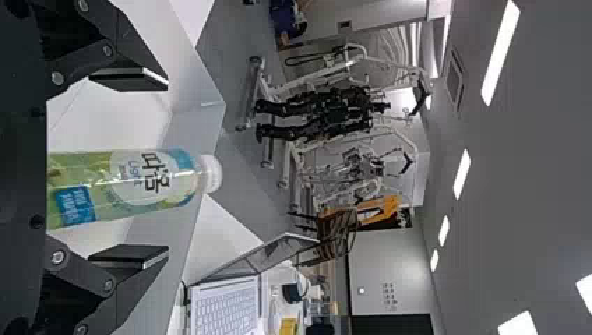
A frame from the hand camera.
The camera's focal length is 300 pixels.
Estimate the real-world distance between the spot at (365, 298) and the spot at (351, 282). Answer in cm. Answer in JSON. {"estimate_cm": 48.6}
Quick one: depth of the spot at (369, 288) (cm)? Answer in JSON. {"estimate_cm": 761.8}
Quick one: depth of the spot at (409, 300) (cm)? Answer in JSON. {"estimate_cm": 739.8}
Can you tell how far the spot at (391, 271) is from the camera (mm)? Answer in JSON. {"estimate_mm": 7700}
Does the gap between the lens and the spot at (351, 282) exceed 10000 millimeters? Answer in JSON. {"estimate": false}
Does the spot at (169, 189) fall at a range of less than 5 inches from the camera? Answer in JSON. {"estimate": false}
